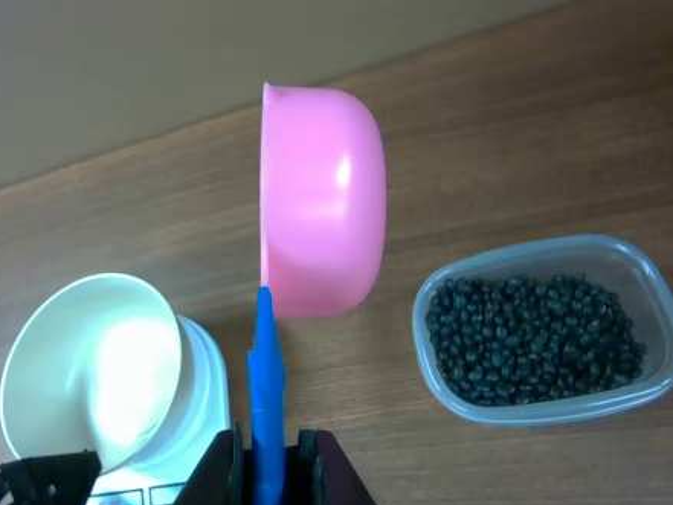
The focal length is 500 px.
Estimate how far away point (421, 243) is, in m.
0.458
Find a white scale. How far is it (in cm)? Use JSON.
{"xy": [135, 493], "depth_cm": 42.2}
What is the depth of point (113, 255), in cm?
56.8
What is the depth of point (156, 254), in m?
0.550
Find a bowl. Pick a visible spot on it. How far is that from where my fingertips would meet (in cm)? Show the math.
Where the fingertips would meet: pixel (276, 455), depth ≈ 9.5 cm
Bowl: pixel (598, 257), depth ≈ 34.6 cm
Ahead = object depth − fingertip depth = 34.6 − 9.5 = 25.1 cm
Right of the fingertips ≈ 22.7 cm
Down from the fingertips ≈ -4.6 cm
Straight-line distance = √(ahead² + right² + down²) = √(25.1² + 22.7² + (-4.6)²) = 34.2 cm
